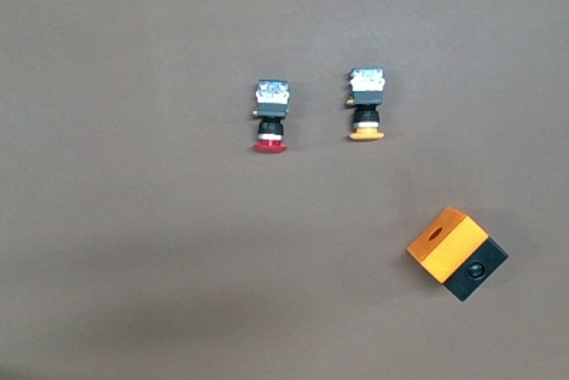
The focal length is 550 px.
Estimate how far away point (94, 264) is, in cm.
66.7
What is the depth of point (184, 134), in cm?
64.4
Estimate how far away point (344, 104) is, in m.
0.64
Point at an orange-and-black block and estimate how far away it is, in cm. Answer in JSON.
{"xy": [454, 246], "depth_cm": 58.5}
